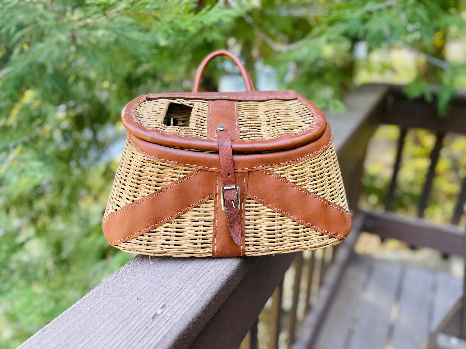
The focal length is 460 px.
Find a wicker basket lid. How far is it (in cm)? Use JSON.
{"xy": [251, 118], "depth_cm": 63.4}
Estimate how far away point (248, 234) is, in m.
0.59
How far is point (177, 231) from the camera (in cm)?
58.5
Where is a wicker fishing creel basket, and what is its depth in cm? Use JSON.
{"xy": [197, 174], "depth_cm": 57.3}
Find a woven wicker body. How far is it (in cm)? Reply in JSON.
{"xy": [202, 216], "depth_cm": 58.7}
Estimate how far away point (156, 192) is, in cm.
57.5
